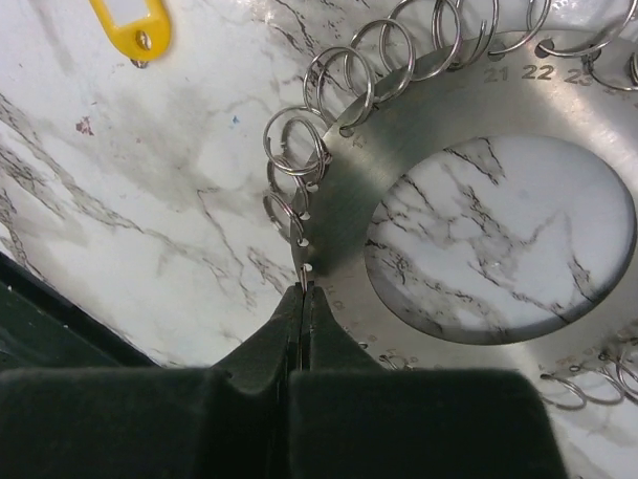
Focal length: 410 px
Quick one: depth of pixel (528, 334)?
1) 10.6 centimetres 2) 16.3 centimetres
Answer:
2
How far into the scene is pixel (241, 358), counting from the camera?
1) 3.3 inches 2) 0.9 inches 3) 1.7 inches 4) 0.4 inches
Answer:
1
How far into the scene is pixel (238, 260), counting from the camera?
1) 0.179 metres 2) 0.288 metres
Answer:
1
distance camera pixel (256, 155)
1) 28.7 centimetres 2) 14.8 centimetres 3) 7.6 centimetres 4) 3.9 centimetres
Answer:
2
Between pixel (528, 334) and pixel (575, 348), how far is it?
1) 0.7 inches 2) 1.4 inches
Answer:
1
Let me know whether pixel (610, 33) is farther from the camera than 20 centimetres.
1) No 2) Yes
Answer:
1
